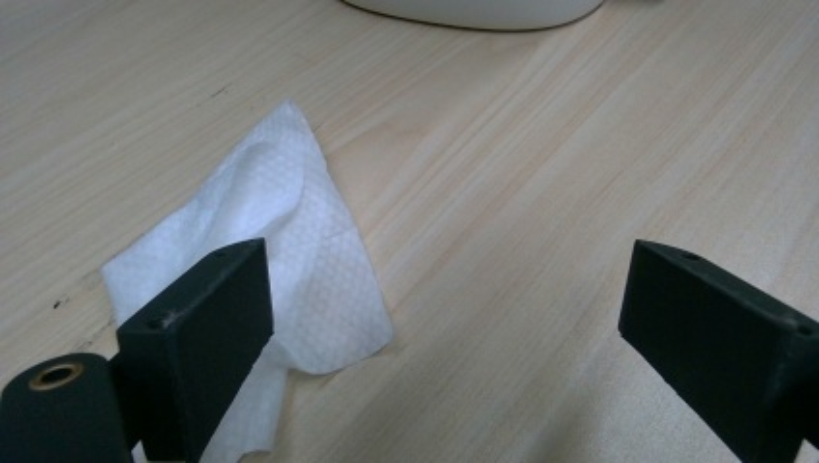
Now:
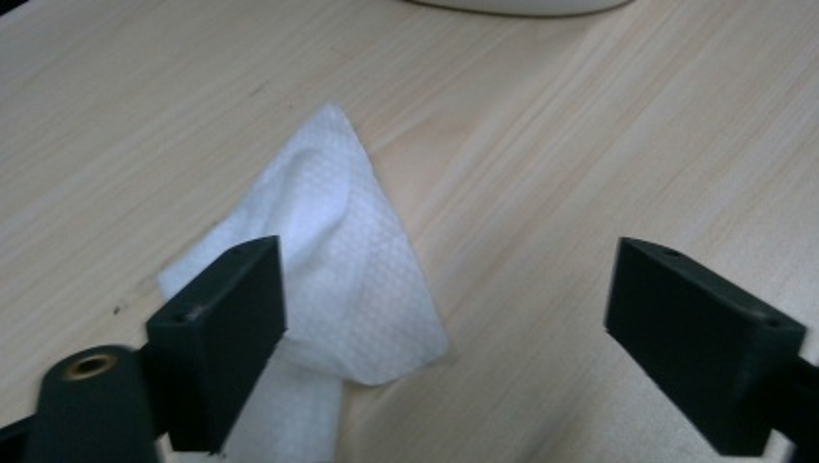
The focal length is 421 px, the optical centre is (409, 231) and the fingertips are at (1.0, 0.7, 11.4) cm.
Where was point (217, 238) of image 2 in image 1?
[166, 229]
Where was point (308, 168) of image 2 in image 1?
[261, 163]
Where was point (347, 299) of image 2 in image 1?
[296, 291]
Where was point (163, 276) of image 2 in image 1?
[109, 270]
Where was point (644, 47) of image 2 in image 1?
[590, 61]
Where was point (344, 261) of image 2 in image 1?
[294, 253]
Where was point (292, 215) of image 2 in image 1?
[244, 207]
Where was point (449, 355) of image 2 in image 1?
[394, 345]
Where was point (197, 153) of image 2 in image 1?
[155, 150]
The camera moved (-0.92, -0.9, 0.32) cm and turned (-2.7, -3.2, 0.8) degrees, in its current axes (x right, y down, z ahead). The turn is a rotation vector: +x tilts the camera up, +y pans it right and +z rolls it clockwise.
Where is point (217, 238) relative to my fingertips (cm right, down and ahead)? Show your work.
Same point in image 1: (166, 229)
Lens distortion: small
Corrected for the turn = (166, 229) rotated by (2.7, 3.2, -0.8) degrees = (196, 213)
Disparity in y = 213 - 238 = -25 px
Pixels from centre = 213 - 231 = -18 px
Depth = (focal length * move down - pixels from centre * move ahead) / disparity = (421 * (-0.9) - (-18) * 0.32) / (-25) = (-378.9 - (-5.76)) / (-25) = -373.14 / (-25) = 14.9 cm
Right of the camera = (x - centre x) * depth / focal length = (217 - 409) * 14.9 / 421 = -6.8 cm
Down from the camera = (y - centre y) * depth / focal length = (238 - 231) * 14.9 / 421 = 0.2 cm
Offset = (right, down, depth) - fingertips = (-6.8, 0.2, 14.9) - (1.0, 0.7, 11.4) = (-7.8, -0.5, 3.5) cm
If I closed now, would that point be between the fingertips? no
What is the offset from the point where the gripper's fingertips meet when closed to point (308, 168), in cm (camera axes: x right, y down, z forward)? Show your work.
Same point in image 1: (261, 163)
Lens distortion: small
Corrected for the turn = (261, 163) rotated by (2.7, 3.2, -0.8) degrees = (285, 146)
Disparity in x = 285 - 308 = -23 px
Pixels from centre = 285 - 409 = -124 px
Depth = (focal length * move right - pixels from centre * move ahead) / disparity = (421 * (-0.92) - (-124) * 0.32) / (-23) = (-387.32 - (-39.68)) / (-23) = -347.64 / (-23) = 15.1 cm
Right of the camera = (x - centre x) * depth / focal length = (308 - 409) * 15.1 / 421 = -3.6 cm
Down from the camera = (y - centre y) * depth / focal length = (168 - 231) * 15.1 / 421 = -2.3 cm
Offset = (right, down, depth) - fingertips = (-3.6, -2.3, 15.1) - (1.0, 0.7, 11.4) = (-4.6, -3.0, 3.7) cm
If I closed now, would that point be between the fingertips? no
